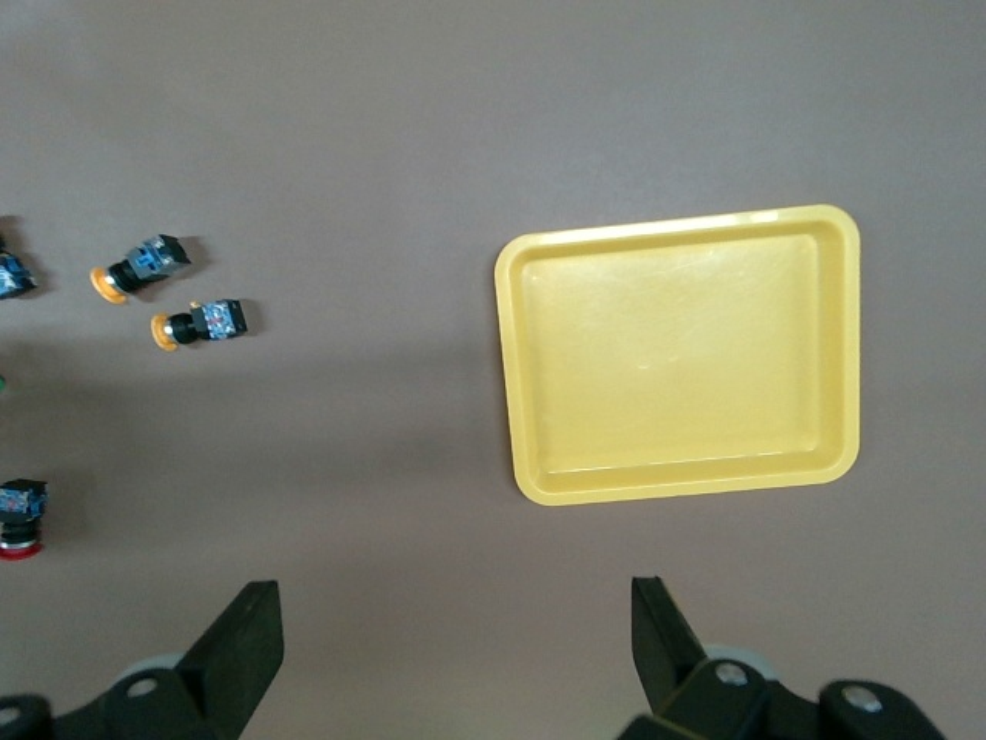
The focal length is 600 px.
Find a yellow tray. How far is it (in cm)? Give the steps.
Position in the image: (686, 355)
Edges: (503, 371), (860, 341)
Span in the image = √((860 - 503)² + (371 - 341)²) = 358 px
Real span ≈ 33.6 cm
Depth = focal length · real span / span in the image = 600 · 33.6 / 358 = 56.3 cm
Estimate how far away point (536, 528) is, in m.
0.625
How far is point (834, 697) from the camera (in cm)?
9.7
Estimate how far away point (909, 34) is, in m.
0.531
